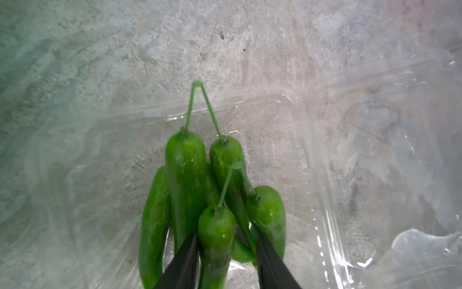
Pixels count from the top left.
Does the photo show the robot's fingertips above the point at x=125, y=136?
No.
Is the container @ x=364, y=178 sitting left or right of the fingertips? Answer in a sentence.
Aligning the TCP with the container @ x=364, y=178 requires a shift to the right.
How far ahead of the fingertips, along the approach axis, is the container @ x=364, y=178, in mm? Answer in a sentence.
Looking down the gripper's axis, the fingertips are behind the container @ x=364, y=178 by 92 mm.
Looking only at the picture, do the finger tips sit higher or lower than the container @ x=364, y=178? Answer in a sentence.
The finger tips are lower in the picture.
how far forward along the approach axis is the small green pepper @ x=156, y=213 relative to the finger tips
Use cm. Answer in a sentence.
The fingertips would come level with the small green pepper @ x=156, y=213 after a forward move of 0.7 cm.
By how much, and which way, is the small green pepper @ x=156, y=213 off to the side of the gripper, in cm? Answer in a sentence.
In the left-right direction, the small green pepper @ x=156, y=213 is displaced from the claw by 4.2 cm left.
